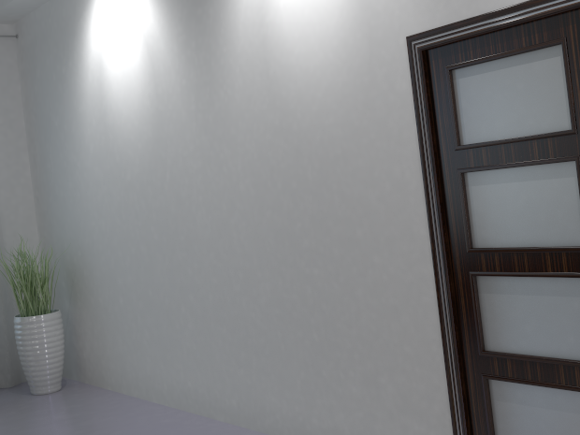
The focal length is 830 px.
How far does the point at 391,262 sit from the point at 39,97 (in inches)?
164

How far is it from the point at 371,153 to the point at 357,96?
29 cm

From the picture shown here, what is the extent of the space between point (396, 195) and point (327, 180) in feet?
1.55

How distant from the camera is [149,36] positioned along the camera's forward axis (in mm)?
5502

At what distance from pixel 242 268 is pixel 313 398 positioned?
883 mm

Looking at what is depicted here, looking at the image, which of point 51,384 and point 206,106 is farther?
point 51,384

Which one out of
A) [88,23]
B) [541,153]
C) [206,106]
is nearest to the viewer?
[541,153]

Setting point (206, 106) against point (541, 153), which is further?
point (206, 106)

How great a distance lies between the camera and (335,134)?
4227 mm

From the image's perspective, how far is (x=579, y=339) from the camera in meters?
3.36

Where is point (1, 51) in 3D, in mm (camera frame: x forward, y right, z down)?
(7211, -2581, -1483)

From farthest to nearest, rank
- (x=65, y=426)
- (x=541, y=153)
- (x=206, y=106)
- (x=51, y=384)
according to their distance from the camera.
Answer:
(x=51, y=384) > (x=65, y=426) > (x=206, y=106) > (x=541, y=153)

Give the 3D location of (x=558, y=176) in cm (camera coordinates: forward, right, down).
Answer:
(335, 104, -16)

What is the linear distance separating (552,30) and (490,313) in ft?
3.98

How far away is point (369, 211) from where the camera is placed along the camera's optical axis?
411cm

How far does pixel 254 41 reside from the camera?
15.2 ft

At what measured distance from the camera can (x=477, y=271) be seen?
3.67m

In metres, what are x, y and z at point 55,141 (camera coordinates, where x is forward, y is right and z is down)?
(6.85, -1.97, -0.64)

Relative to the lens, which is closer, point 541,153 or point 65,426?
point 541,153

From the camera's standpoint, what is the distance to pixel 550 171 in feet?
11.1

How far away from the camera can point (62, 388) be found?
6798 mm

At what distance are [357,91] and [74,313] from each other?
3.86 meters

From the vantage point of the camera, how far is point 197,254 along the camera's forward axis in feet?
17.5
